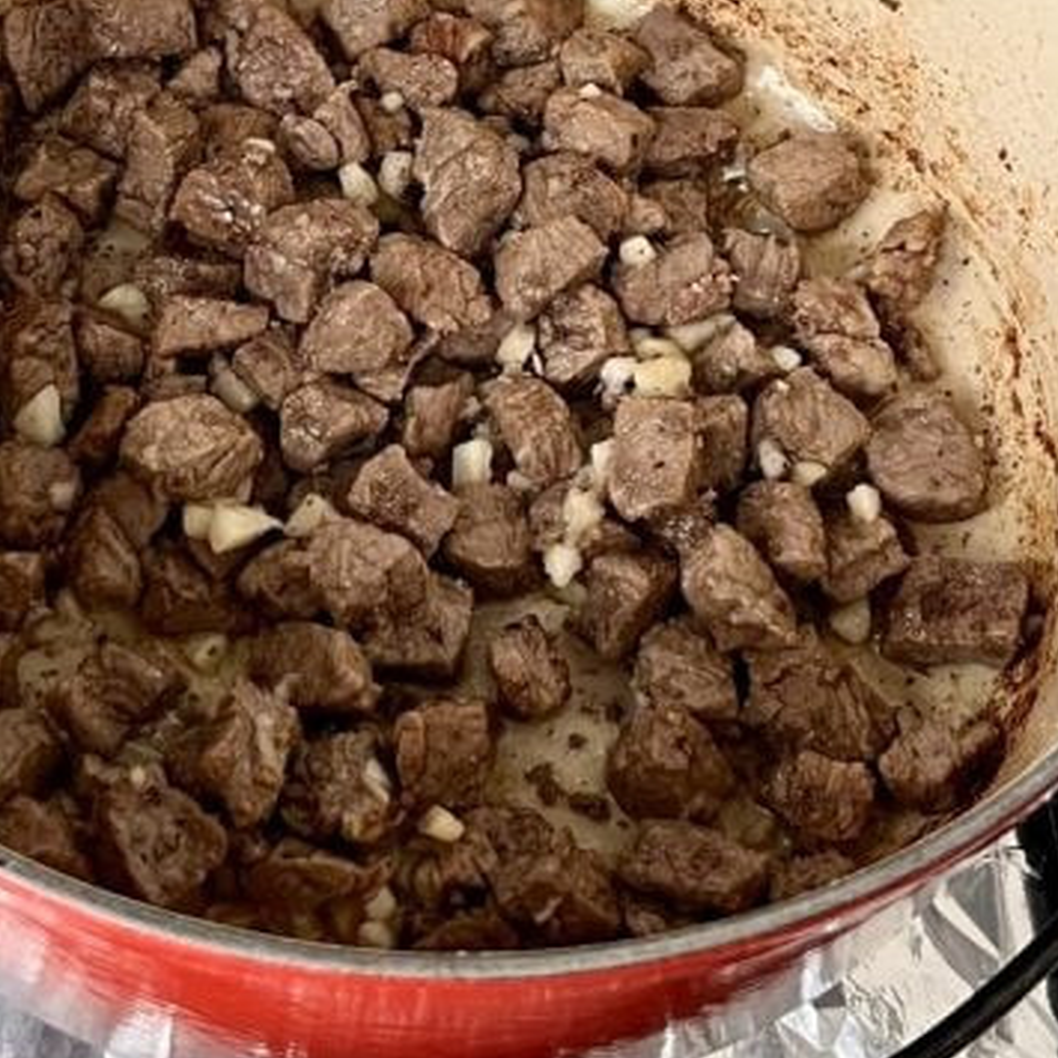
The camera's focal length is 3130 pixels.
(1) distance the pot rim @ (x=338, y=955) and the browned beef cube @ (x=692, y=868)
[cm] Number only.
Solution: 11.6
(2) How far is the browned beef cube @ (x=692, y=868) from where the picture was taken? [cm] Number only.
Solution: 50.7
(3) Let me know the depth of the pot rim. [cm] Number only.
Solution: 40.6
